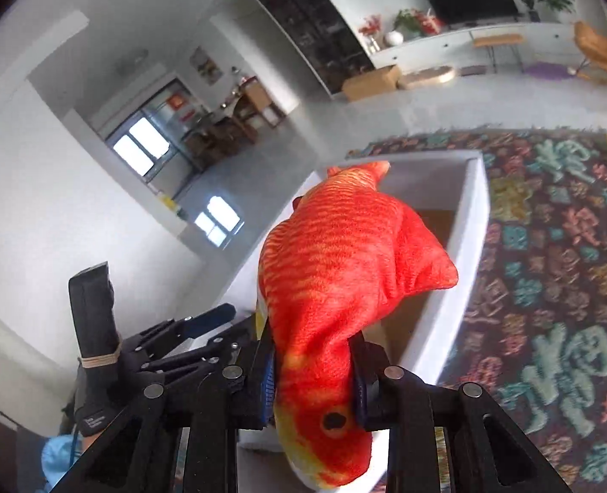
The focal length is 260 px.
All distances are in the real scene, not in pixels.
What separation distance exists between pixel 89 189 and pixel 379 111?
7.957 ft

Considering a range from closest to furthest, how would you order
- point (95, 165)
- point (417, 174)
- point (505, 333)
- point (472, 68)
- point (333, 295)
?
point (333, 295) < point (505, 333) < point (417, 174) < point (95, 165) < point (472, 68)

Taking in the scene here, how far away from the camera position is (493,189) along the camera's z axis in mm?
329

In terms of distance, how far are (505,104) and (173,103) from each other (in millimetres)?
4990

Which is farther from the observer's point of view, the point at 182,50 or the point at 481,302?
the point at 182,50

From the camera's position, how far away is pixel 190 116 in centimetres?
424.8

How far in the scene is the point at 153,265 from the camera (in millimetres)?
1699

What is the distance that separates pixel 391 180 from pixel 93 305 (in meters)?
0.402

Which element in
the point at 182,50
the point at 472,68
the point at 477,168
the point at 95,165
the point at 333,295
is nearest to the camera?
the point at 333,295

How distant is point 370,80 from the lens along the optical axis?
7.411 ft

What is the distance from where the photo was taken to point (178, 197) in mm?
4041

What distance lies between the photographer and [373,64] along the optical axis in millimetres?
2360

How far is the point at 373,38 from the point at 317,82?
5.204 ft

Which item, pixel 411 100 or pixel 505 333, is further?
pixel 411 100

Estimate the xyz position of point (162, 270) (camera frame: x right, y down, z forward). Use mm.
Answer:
(-1043, 168, 1746)

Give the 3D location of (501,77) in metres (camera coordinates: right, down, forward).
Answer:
(1.647, -1.445, 1.398)

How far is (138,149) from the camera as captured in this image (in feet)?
12.380

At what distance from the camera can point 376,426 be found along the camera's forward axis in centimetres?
6.3

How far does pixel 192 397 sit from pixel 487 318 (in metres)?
0.294

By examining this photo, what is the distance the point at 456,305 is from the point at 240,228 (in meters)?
2.188

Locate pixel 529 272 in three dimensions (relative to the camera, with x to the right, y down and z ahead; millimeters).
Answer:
(268, 29, 227)

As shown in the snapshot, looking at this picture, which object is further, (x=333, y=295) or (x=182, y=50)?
(x=182, y=50)

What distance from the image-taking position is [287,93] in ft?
12.212
